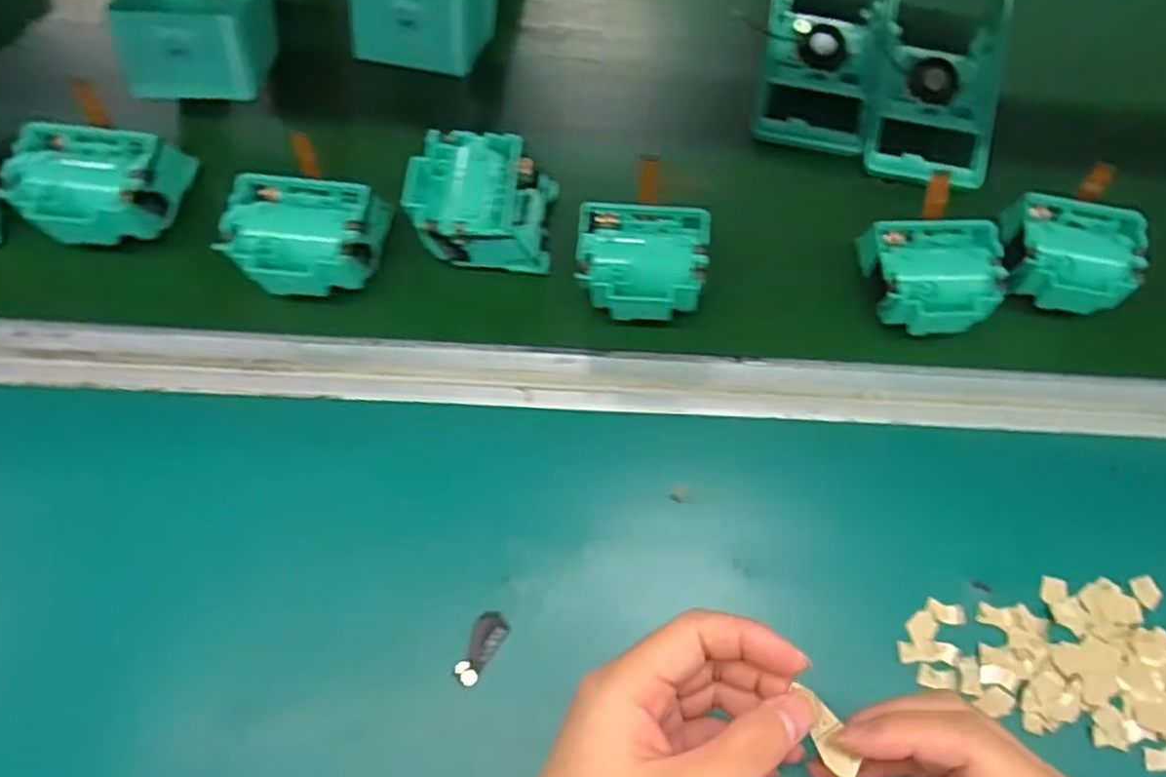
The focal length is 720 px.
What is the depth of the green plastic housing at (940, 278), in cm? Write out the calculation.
Edges: (861, 272), (1006, 272)
True size: about 9.0 cm
Size in the image = 1006 - 861 = 145 px
Distance = focal length * true size / size in the image = 720 * 9.0 / 145 = 44.7 cm
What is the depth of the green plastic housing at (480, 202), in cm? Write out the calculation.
Edges: (401, 196), (559, 196)
True size: about 9.9 cm
Size in the image = 559 - 401 = 158 px
Distance = focal length * true size / size in the image = 720 * 9.9 / 158 = 45.1 cm
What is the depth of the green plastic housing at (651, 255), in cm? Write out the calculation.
Edges: (575, 260), (709, 260)
True size: about 8.2 cm
Size in the image = 709 - 575 = 134 px
Distance = focal length * true size / size in the image = 720 * 8.2 / 134 = 44.1 cm
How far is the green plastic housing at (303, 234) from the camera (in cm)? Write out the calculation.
Edges: (217, 227), (390, 227)
True size: about 10.3 cm
Size in the image = 390 - 217 = 173 px
Distance = focal length * true size / size in the image = 720 * 10.3 / 173 = 42.9 cm
